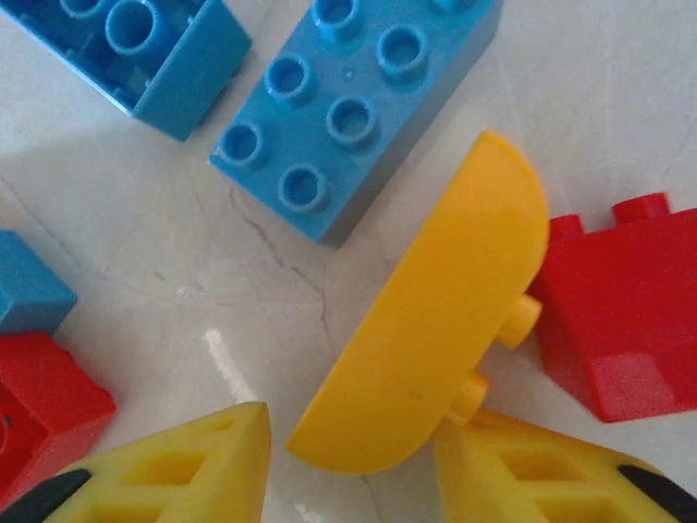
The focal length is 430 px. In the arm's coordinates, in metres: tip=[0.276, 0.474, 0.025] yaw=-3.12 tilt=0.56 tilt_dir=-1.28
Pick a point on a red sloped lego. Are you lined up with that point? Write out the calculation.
Red sloped lego: pixel (621, 316)
Spot straight below the gripper: (350, 424)
Gap right in the image ≈ 0.048 m
Gap up in the image ≈ 0.024 m
Image right, in the arm's axes = (cos(yaw), sin(yaw)) = (cos(-3.12), sin(-3.12)) = (-1.000, -0.022)
Image up, in the arm's axes = (-sin(yaw), cos(yaw)) = (0.022, -1.000)
Move = gap right · image right + gap up · image up = 0.048 · (-1.000, -0.022) + 0.024 · (0.022, -1.000) = (-0.047, -0.025) m
New position = tip + move = (0.276, 0.474) + (-0.047, -0.025) = (0.229, 0.449) m
Length of the move = √((-0.047)² + (-0.025)²) = 0.053 m
Lined up (within 0.02 m)? 0.053 ≥ 0.02, so no
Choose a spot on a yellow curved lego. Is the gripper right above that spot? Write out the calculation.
Yellow curved lego: pixel (436, 327)
Spot straight below the gripper: (350, 424)
Gap right in the image ≈ 0.018 m
Gap up in the image ≈ 0.023 m
Image right, in the arm's axes = (cos(yaw), sin(yaw)) = (cos(-3.12), sin(-3.12)) = (-1.000, -0.022)
Image up, in the arm's axes = (-sin(yaw), cos(yaw)) = (0.022, -1.000)
Move = gap right · image right + gap up · image up = 0.018 · (-1.000, -0.022) + 0.023 · (0.022, -1.000) = (-0.017, -0.023) m
New position = tip + move = (0.276, 0.474) + (-0.017, -0.023) = (0.259, 0.451) m
Length of the move = √((-0.017)² + (-0.023)²) = 0.029 m
Lined up (within 0.02 m)? 0.029 ≥ 0.02, so no
